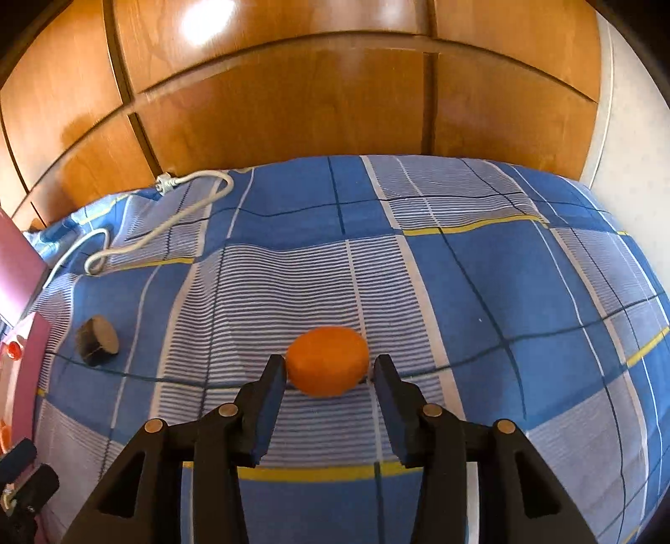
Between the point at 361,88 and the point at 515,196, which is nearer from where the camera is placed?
the point at 515,196

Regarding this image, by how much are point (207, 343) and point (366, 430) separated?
0.107m

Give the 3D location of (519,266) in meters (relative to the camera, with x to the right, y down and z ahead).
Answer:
(0.140, -0.018, 0.151)

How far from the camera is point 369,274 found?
0.168 meters

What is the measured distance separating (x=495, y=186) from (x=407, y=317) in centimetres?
20.7

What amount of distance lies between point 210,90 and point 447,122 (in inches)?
12.14

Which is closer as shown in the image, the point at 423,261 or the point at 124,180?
the point at 423,261

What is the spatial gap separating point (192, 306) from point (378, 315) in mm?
127

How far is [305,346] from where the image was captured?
112 millimetres

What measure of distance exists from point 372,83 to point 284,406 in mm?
335

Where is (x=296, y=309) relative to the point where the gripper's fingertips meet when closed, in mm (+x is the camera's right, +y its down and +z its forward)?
(-21, -26, 27)

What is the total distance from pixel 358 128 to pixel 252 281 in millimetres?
243

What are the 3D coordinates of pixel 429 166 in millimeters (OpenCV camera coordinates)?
(115, -143, 255)

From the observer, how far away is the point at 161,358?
14.1cm

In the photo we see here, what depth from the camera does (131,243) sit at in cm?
21.6

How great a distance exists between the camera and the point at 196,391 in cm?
12.7

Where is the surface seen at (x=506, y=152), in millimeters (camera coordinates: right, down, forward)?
(277, -217, 286)

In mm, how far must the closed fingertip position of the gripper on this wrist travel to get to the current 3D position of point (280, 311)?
48

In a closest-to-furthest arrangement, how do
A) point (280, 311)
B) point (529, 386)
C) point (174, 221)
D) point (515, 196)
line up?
point (529, 386) → point (280, 311) → point (174, 221) → point (515, 196)

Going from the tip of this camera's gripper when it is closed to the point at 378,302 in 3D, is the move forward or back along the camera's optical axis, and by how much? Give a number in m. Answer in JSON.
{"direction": "forward", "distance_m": 0.024}

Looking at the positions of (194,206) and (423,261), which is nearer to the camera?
(423,261)

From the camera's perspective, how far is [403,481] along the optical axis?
0.291ft

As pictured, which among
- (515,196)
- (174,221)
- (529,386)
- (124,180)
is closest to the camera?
(529,386)

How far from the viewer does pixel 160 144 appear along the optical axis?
10.11 inches

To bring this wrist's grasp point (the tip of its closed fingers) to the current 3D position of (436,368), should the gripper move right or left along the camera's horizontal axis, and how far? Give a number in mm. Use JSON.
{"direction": "right", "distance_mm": 55}

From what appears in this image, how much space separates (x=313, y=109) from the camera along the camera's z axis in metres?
0.256

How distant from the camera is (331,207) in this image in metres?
0.217
